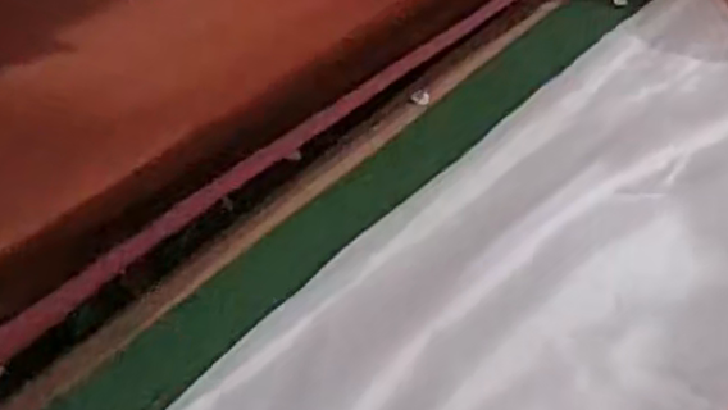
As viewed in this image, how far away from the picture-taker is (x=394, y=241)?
509 millimetres

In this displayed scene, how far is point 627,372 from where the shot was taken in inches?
19.55

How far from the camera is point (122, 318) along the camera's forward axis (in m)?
0.49

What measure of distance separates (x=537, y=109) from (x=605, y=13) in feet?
0.61

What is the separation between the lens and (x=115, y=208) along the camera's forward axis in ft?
1.43

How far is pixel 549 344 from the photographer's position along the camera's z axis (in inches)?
19.36

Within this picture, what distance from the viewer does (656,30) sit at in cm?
67.6

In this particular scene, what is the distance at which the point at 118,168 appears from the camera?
0.45 metres

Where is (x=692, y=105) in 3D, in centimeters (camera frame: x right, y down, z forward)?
(23.0, -7.0, 63.3)

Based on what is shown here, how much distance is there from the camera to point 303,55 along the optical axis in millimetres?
497

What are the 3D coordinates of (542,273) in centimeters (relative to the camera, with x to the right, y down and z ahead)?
(10.0, 3.7, 51.5)

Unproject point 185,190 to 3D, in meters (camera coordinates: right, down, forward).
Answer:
(-0.090, -0.008, 0.458)

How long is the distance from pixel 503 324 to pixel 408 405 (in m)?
0.07

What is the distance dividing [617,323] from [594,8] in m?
0.30

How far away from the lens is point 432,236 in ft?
1.69
